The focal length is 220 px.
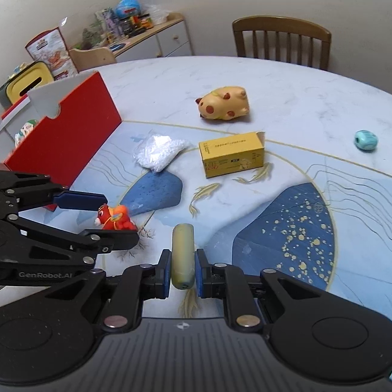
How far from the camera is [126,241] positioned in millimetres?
177

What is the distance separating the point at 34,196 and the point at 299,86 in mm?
440

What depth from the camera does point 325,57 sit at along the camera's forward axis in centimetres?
70.3

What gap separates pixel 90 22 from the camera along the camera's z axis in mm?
715

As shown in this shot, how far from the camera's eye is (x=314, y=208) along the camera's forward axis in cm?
21.3

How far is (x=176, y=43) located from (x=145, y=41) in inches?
10.13

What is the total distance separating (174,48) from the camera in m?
0.938

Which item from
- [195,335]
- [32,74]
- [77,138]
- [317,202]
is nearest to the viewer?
[195,335]

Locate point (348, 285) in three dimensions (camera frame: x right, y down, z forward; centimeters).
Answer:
(14.1, 8.0, 15.9)

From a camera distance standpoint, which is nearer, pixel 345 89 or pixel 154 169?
pixel 154 169

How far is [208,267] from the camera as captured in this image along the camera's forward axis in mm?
105

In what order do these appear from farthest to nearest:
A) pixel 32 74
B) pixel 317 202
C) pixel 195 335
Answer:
pixel 32 74, pixel 317 202, pixel 195 335

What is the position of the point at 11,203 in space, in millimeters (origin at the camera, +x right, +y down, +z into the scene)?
(-138, 4, 127)

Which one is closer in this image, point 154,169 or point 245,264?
point 245,264

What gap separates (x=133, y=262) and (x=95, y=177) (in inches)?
6.00

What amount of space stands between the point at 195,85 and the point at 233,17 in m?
0.814

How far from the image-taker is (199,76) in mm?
432

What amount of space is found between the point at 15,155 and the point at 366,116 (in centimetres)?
52.0

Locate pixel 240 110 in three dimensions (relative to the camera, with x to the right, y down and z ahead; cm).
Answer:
(6.2, -11.8, 29.4)

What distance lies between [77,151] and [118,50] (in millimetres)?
593

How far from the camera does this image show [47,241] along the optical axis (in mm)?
122

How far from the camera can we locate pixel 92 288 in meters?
0.070

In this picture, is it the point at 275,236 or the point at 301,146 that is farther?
the point at 301,146
